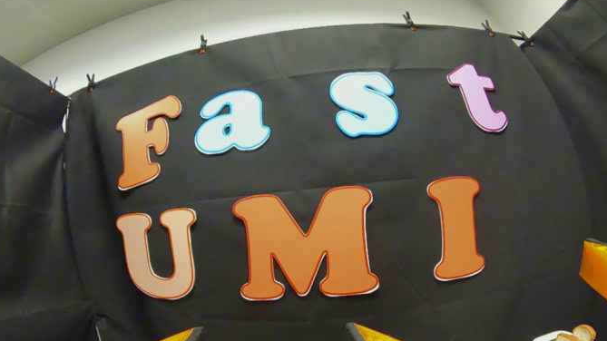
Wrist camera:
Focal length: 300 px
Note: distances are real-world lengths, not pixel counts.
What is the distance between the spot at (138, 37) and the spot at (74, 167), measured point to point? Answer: Roughly 869 millimeters in a straight line.
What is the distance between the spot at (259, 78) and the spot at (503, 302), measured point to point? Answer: Roughly 1055 millimeters in a straight line.
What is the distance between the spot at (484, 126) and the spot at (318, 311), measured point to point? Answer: Roughly 742 millimeters in a straight line.
